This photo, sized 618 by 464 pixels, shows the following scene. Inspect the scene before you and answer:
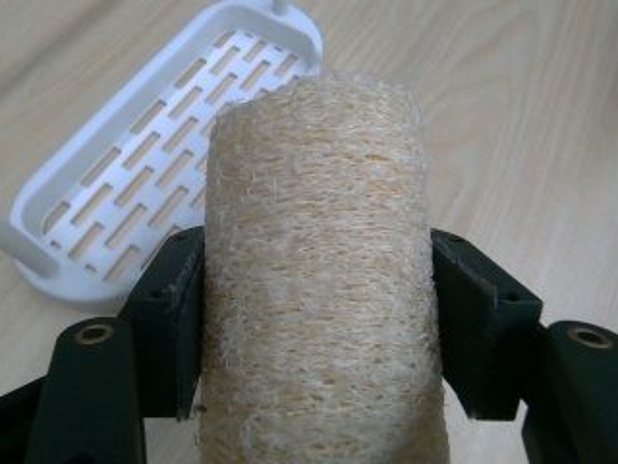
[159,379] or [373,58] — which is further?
[373,58]

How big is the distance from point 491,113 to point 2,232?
208mm

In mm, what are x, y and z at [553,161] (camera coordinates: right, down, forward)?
(112, -32, 201)

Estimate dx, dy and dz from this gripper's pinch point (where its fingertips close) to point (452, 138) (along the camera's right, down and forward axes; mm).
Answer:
(66, -51, 87)

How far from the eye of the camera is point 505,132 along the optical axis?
0.206 metres

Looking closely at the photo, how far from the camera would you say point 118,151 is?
177mm

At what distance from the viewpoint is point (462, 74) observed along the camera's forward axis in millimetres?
219

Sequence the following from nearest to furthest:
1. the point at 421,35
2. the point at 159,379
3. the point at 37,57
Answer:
the point at 159,379 → the point at 37,57 → the point at 421,35

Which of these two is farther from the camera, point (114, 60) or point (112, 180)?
point (114, 60)

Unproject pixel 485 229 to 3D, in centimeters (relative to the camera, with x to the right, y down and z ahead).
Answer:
(7.4, -0.1, 18.3)

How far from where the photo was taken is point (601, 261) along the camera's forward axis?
0.598 ft

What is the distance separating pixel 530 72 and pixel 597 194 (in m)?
0.072

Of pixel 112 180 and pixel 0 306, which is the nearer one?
pixel 0 306

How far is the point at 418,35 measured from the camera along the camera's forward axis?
227mm

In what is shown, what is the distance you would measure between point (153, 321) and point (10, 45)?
21.2cm

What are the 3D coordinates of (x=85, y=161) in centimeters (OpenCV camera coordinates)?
(-9.3, -2.9, 16.7)

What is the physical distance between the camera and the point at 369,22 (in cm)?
22.8

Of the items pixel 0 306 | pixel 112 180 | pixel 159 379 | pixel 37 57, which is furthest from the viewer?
pixel 37 57

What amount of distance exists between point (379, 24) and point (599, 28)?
0.123 meters

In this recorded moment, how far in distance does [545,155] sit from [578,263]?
0.174 feet

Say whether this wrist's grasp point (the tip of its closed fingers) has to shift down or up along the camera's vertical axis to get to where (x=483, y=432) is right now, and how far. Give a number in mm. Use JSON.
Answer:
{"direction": "down", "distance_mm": 61}

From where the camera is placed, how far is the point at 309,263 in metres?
0.067

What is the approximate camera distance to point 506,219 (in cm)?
18.6

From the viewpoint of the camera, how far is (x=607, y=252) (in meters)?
0.185

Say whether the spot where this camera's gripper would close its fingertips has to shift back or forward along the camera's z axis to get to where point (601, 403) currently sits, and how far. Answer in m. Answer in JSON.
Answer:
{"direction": "back", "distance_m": 0.059}

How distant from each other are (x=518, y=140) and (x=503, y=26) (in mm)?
77

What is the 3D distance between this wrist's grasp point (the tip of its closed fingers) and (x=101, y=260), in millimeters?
92
